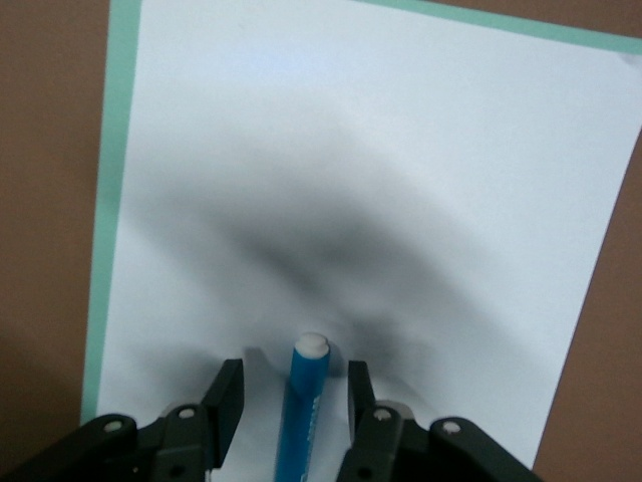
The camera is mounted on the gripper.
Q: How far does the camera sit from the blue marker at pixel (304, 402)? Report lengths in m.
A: 0.168
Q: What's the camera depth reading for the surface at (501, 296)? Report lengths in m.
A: 0.173
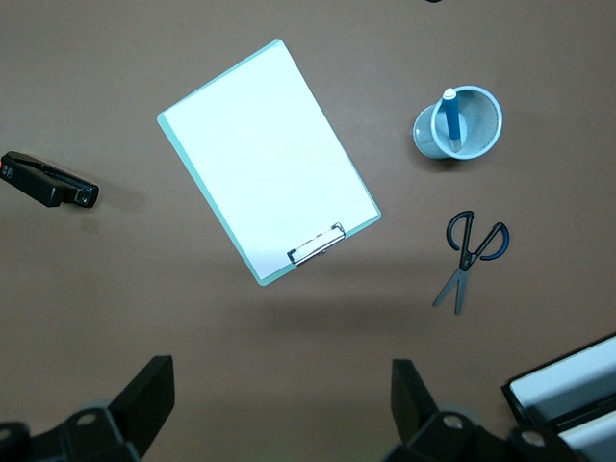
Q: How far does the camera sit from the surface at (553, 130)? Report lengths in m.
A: 0.555
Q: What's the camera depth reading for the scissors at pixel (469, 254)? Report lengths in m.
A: 0.577
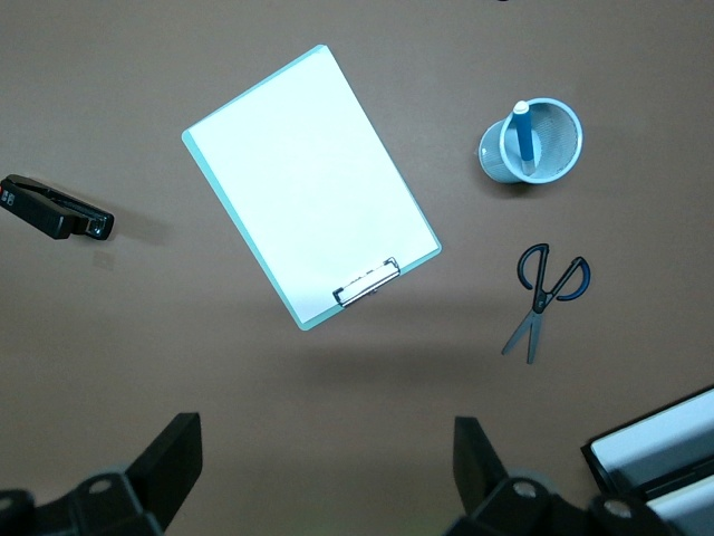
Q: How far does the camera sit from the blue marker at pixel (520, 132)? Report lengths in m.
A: 0.474
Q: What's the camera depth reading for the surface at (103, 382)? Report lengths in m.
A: 0.610
